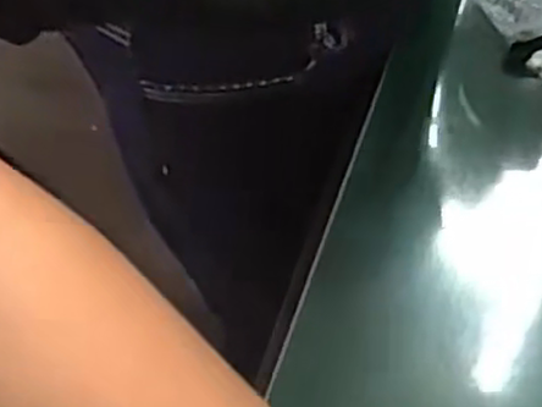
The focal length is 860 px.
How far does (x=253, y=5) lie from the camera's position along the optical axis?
0.482 metres

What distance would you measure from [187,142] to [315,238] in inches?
5.10

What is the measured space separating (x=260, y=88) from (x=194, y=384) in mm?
274

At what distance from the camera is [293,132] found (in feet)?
2.108

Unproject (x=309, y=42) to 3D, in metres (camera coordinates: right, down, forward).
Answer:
(0.025, -0.101, 0.545)

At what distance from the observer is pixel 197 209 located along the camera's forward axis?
2.285ft

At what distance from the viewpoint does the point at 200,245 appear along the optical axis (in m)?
0.711

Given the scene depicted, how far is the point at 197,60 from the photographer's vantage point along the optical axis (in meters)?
0.566

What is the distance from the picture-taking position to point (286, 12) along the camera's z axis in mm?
504

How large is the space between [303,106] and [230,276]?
0.560ft

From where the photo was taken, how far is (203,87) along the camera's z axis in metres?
0.585

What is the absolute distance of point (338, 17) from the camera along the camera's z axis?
0.528 metres

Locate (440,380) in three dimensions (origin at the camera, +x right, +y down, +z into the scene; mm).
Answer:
(110, 115, 550)

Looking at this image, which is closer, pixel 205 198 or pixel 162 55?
pixel 162 55

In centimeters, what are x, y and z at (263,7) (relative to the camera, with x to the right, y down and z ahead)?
(-0.4, -10.9, 48.9)

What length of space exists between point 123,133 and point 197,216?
0.088 metres

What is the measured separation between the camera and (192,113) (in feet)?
2.116

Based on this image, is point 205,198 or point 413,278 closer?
point 413,278

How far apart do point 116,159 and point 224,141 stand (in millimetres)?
85

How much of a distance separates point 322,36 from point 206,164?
173 mm
